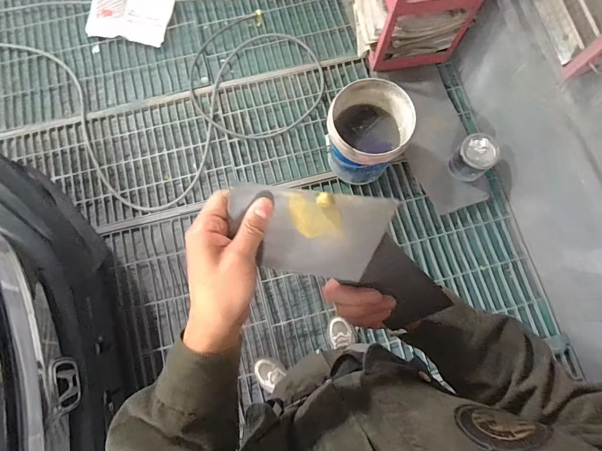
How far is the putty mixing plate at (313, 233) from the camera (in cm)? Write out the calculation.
Endpoints: (227, 212), (389, 229)
Real size ≈ 14.2 cm
Size in the image = √((389 − 227)² + (229 − 212)²) = 163 px
Focal length ≈ 360 px
Depth = focal length × real size ÷ size in the image = 360 × 14.2 ÷ 163 = 31.4 cm
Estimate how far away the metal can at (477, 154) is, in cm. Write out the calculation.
Endpoints: (452, 174), (494, 139)
Real size ≈ 23.2 cm
Size in the image = √((494 − 452)² + (174 − 139)²) = 55 px
Depth = focal length × real size ÷ size in the image = 360 × 23.2 ÷ 55 = 151.9 cm
